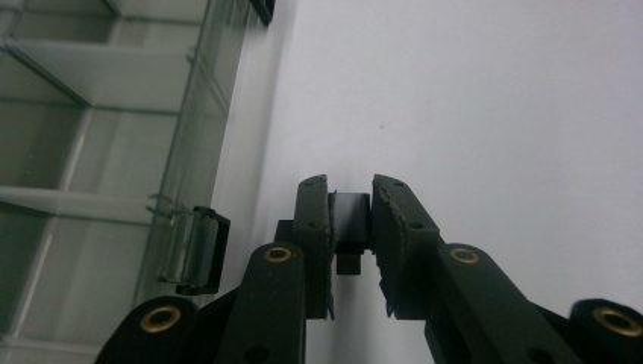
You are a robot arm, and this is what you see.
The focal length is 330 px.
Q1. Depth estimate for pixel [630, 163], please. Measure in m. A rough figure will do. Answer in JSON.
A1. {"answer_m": 0.14}

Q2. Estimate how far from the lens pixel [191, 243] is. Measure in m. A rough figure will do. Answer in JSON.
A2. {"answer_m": 0.10}

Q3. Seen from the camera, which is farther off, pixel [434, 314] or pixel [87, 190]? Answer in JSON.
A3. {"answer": "pixel [87, 190]"}

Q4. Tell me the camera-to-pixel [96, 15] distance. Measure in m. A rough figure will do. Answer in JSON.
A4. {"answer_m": 0.15}

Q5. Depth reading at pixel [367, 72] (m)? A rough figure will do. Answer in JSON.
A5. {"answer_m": 0.15}

